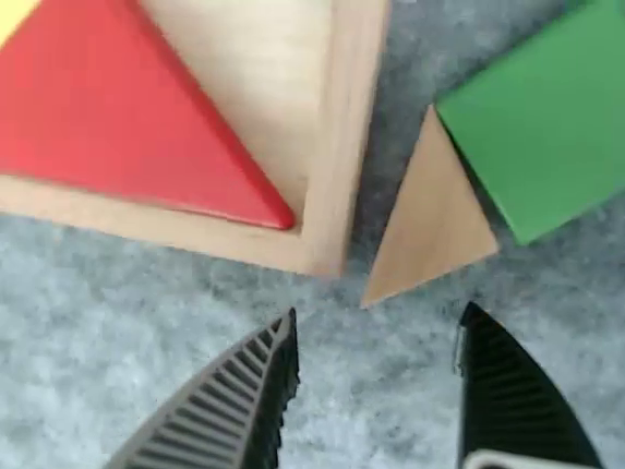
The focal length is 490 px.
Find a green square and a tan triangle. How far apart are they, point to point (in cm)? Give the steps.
Green square: pixel (563, 116), depth ≈ 9.9 cm
Tan triangle: pixel (428, 223), depth ≈ 11.4 cm
Gap across the image ≈ 3.2 cm
Depth gap = 11.4 − 9.9 = 1.5 cm
Distance = √(gap across the image² + depth gap²) = √(3.2² + 1.5²) = 3.5 cm
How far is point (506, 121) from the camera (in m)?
0.101
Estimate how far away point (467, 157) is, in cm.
10.5
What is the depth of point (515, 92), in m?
0.099
